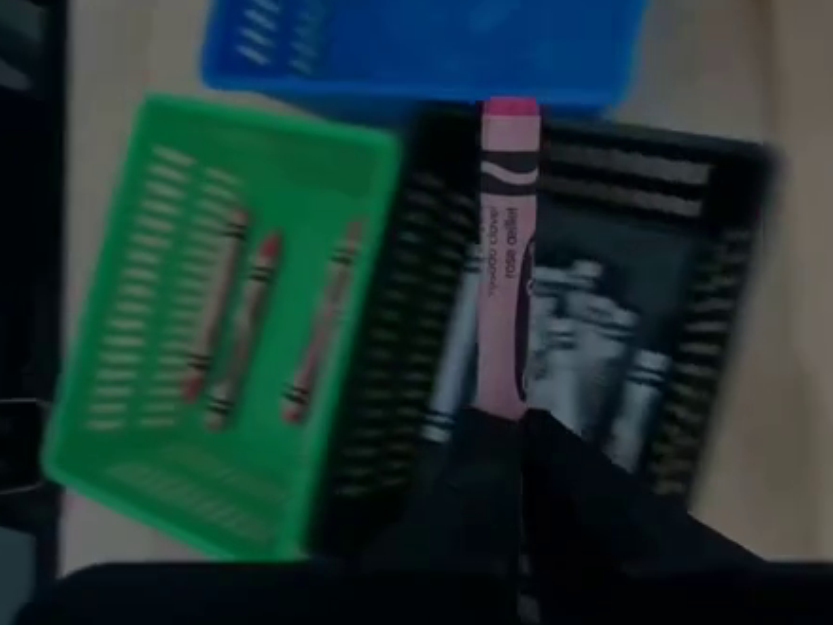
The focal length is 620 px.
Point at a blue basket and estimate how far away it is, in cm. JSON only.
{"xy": [394, 38], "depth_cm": 26.0}
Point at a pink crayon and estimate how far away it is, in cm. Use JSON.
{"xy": [512, 112], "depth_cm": 9.1}
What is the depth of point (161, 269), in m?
0.255
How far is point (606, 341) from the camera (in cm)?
21.7
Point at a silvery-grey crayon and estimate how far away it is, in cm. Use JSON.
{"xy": [462, 328], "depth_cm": 23.4}
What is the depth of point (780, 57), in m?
0.214
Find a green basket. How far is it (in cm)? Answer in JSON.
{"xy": [222, 487], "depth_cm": 24.5}
